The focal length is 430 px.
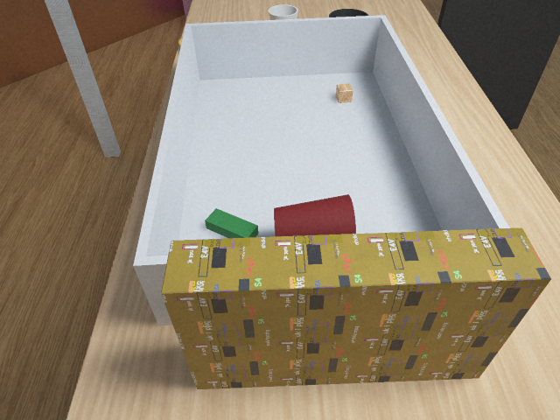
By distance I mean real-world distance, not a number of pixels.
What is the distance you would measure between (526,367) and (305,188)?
14.81 inches

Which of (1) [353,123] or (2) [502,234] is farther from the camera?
(1) [353,123]

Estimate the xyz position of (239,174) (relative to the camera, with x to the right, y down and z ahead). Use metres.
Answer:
(-0.067, -0.059, 0.717)

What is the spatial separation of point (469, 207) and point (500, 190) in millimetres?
190

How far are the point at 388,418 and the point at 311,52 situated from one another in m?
0.72

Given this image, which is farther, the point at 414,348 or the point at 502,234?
the point at 414,348

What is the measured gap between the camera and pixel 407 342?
410 millimetres

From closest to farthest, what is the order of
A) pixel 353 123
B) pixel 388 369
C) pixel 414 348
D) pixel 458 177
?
pixel 414 348 < pixel 388 369 < pixel 458 177 < pixel 353 123

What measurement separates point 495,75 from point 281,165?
186.7 centimetres

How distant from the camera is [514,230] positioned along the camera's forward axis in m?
0.38

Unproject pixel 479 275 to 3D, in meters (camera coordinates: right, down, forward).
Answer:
(0.159, 0.052, 0.345)

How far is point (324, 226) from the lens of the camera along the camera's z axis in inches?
21.19

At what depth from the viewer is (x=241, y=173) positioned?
28.29 inches

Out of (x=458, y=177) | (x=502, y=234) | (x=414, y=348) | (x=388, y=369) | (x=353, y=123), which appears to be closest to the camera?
(x=502, y=234)

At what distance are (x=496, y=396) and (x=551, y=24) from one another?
6.861ft

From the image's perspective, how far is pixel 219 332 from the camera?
0.39 metres

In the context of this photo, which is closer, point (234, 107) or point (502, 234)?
point (502, 234)

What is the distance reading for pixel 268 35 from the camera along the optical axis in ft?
2.88

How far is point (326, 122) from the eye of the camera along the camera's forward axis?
817mm

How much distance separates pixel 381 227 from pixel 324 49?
459mm

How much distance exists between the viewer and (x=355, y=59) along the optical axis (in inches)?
36.44

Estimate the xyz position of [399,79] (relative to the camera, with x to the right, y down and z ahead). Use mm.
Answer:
(213, -233, 774)

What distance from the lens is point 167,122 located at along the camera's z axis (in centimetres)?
62.1
